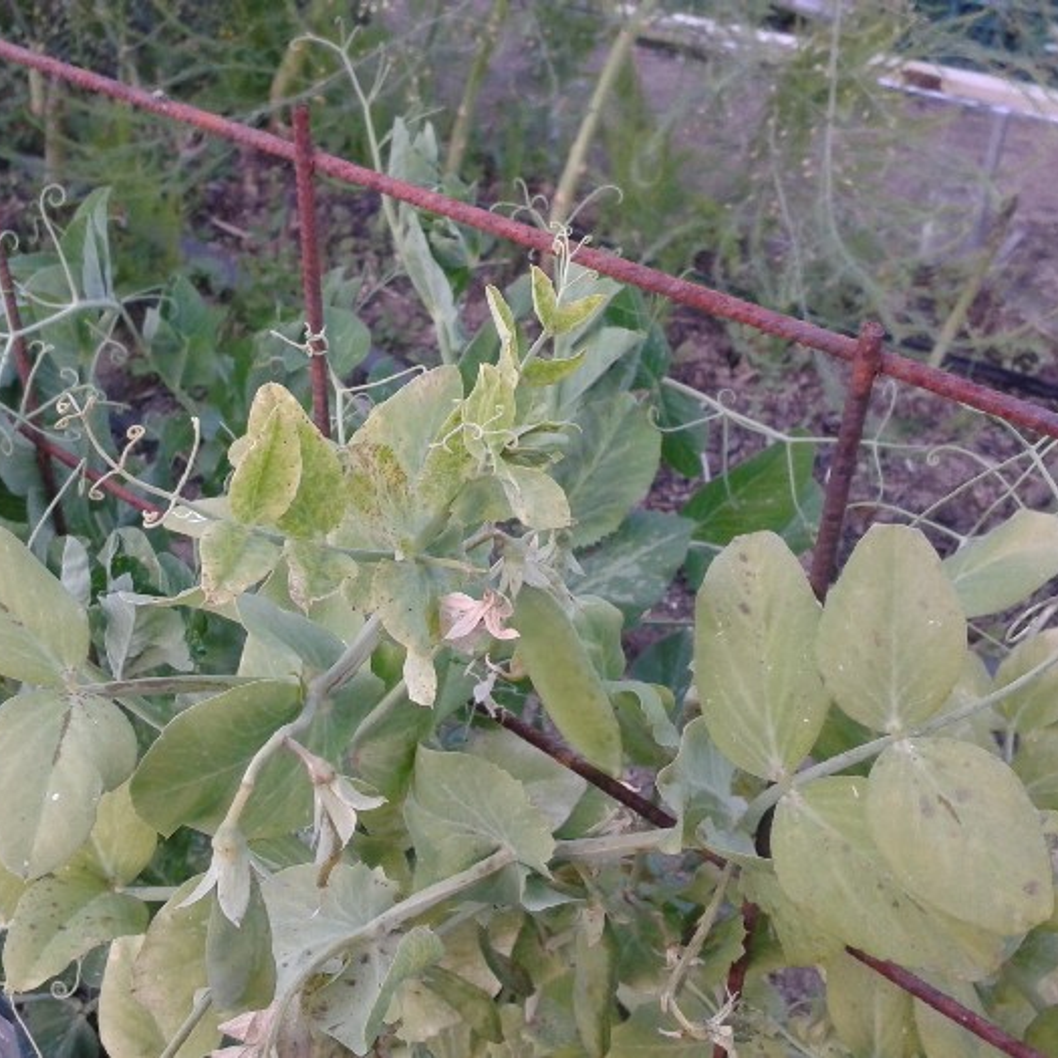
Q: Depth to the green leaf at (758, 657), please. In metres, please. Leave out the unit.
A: 0.464
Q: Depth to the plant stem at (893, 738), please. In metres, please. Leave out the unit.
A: 0.447
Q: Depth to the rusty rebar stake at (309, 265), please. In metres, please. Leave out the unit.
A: 0.596
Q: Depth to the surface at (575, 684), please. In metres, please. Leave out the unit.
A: 0.466
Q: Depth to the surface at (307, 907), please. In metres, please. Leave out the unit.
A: 0.474
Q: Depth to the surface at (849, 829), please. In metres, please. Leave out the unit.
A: 0.451
